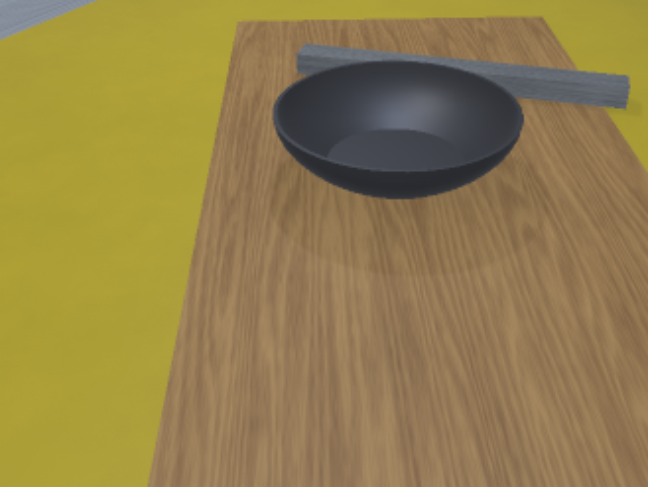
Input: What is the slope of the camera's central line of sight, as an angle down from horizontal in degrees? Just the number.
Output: 35
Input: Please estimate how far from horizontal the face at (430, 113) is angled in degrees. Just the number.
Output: 39
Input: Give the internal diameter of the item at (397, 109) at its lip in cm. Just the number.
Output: 16.3
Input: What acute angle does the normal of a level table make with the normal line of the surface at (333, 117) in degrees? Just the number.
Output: 40
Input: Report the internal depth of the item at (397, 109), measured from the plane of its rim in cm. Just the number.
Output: 4.0
